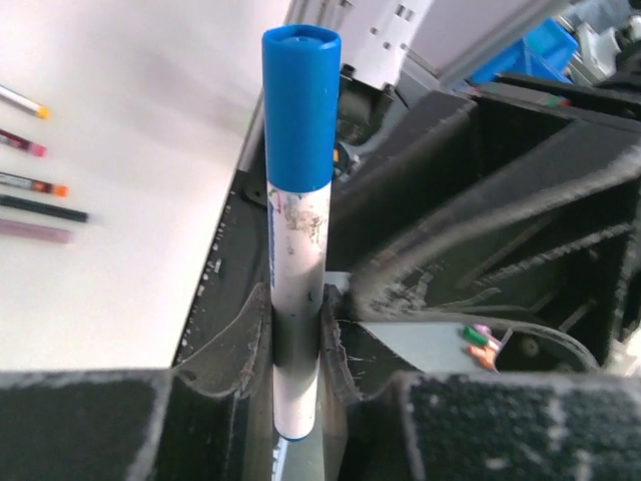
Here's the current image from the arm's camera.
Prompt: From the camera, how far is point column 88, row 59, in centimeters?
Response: 42.5 centimeters

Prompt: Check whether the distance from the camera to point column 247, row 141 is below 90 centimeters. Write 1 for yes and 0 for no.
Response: 1

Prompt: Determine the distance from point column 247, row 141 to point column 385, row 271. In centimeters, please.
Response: 43.0 centimeters

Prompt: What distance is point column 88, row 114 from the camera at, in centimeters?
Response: 40.8 centimeters

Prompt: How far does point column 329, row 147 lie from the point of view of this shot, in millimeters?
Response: 90 millimeters

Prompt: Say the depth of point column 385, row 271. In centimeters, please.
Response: 10.6 centimeters

